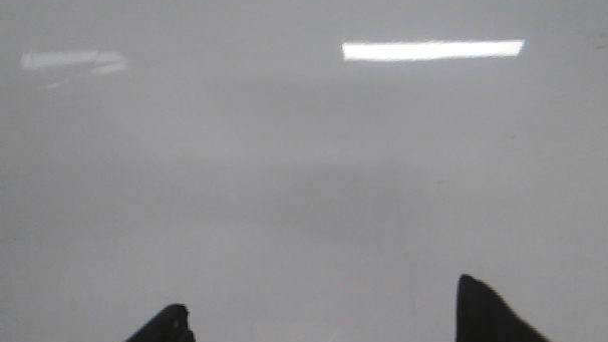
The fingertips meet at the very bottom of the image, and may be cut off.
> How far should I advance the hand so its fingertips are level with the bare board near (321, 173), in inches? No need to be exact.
9
